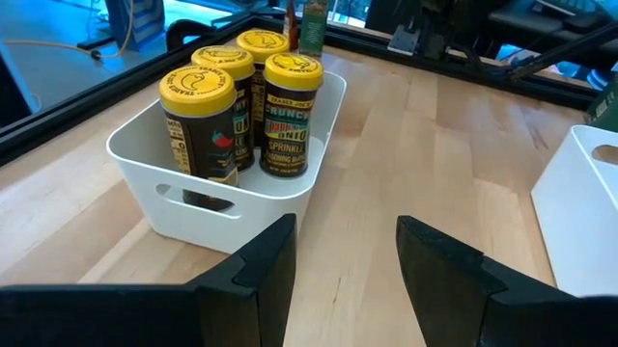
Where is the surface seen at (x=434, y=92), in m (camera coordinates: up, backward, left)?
(0.143, -0.525, -0.206)

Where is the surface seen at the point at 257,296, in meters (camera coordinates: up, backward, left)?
(-0.023, -0.061, 0.011)

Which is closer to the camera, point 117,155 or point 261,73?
point 117,155

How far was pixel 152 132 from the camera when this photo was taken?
0.243 m

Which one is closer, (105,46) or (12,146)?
(12,146)

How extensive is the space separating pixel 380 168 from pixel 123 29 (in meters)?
2.929

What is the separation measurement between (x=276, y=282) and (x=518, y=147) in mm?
459

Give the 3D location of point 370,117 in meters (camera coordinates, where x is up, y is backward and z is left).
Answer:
(0.083, -0.432, -0.081)

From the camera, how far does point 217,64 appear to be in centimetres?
23.5

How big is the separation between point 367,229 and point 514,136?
311 millimetres

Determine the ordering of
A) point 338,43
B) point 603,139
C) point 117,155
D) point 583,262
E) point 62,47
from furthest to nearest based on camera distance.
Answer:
1. point 62,47
2. point 338,43
3. point 603,139
4. point 583,262
5. point 117,155

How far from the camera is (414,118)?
44.6 cm

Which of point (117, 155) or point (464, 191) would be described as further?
point (464, 191)

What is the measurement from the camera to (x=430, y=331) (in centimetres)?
8.1

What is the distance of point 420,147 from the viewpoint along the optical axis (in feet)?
1.279

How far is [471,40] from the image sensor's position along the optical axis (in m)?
0.815

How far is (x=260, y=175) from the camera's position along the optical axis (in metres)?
0.309

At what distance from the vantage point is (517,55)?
77.9 cm

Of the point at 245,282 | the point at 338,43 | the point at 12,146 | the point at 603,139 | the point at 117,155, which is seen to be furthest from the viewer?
the point at 338,43

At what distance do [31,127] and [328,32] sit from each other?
0.512m

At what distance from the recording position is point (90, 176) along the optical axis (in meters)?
0.284

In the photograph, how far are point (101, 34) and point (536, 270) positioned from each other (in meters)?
3.379

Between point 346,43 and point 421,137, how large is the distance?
1.002 feet
